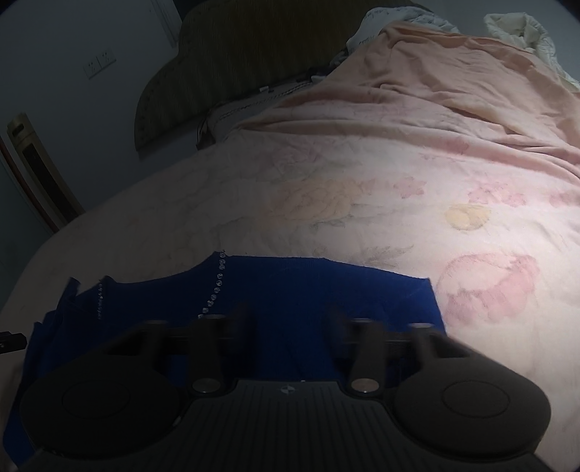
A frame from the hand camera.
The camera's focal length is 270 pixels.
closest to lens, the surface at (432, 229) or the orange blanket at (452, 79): surface at (432, 229)
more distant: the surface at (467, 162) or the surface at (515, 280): surface at (467, 162)
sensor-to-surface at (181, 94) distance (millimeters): 1078
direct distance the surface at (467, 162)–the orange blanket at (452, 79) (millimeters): 240
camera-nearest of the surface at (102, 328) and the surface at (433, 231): surface at (433, 231)
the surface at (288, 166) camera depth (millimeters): 338
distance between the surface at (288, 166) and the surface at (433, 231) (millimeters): 211
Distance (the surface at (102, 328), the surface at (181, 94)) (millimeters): 1210
